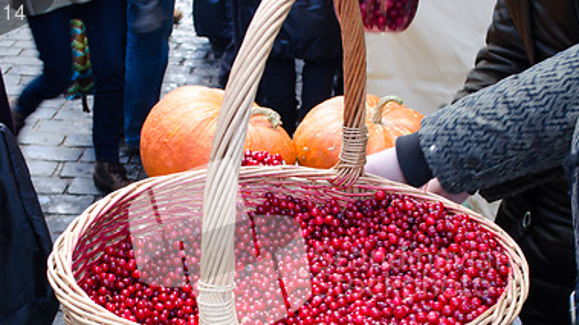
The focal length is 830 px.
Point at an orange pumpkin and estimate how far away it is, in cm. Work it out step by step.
Position in the image: (197, 128)
Endpoints: (141, 133), (284, 130)
Apparent size = sqrt((284 - 141)^2 + (133 - 130)^2) = 143 px
Physical size ≈ 26.9 cm
Distance from the camera = focal length * physical size / apparent size = 830 * 26.9 / 143 = 156.1 cm
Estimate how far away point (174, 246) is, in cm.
98.0
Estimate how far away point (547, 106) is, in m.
0.89
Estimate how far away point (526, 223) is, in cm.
113.7
